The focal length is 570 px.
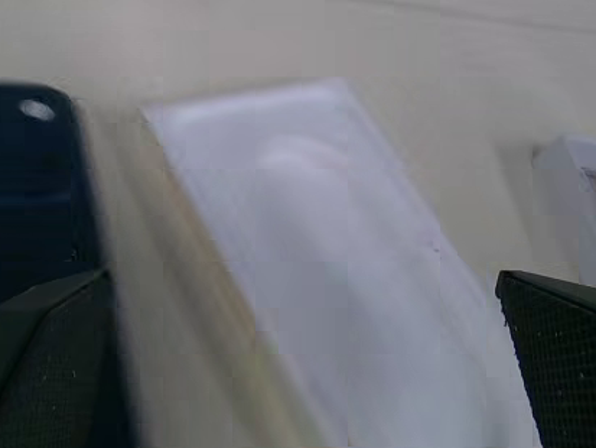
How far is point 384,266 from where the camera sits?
0.604 feet

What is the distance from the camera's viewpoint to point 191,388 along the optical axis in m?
0.14

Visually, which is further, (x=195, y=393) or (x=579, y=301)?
(x=195, y=393)

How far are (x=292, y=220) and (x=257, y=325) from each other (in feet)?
0.12

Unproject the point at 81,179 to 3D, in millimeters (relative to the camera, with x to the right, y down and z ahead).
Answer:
(-59, -12, 151)

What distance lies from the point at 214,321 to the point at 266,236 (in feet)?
0.11

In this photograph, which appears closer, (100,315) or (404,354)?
(100,315)

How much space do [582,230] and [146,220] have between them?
0.18 m

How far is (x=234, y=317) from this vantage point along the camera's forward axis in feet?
0.49

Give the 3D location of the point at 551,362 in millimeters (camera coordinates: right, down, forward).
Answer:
(37, 20, 85)

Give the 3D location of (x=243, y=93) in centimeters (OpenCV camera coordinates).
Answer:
(-1.8, -4.3, 19.0)

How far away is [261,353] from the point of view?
149mm

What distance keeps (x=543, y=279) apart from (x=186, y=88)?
12.5 cm

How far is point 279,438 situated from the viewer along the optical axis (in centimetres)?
14.0

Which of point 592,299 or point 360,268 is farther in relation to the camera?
point 360,268

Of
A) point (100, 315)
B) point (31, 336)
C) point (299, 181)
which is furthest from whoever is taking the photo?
point (299, 181)

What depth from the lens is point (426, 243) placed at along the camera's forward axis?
0.648ft

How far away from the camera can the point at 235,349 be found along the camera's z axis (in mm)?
147

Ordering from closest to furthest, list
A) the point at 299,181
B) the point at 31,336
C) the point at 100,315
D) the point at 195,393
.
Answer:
the point at 31,336, the point at 100,315, the point at 195,393, the point at 299,181

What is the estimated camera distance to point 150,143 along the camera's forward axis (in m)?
0.17

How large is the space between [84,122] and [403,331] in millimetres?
112

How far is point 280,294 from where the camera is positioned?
161 millimetres

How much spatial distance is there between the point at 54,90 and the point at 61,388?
0.11 m
